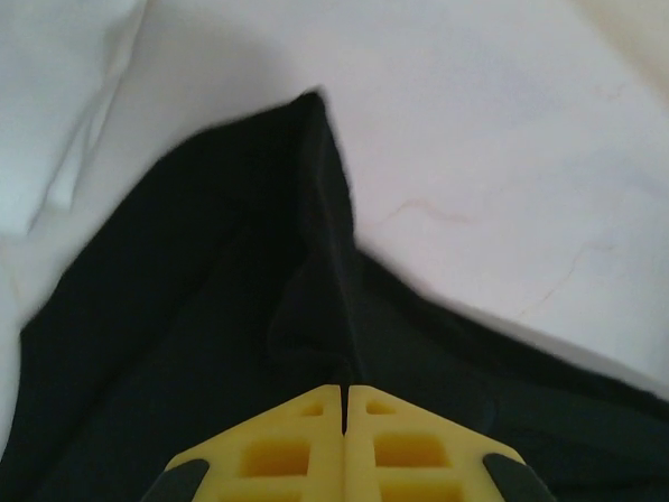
From where the picture was taken, the spot at [136, 470] is about 0.224m away.
The spot at [465, 392] and the spot at [31, 310] sit about 0.295m from each other.
The camera sees the spot at [465, 392] at a depth of 0.346m.
Of the spot at [448, 466] and the spot at [498, 400], the lower depth value goes to the spot at [448, 466].
The z-distance from the camera to the spot at [665, 108] is 0.557m.
From where the picture was taken, the spot at [31, 310] is about 0.214m away.
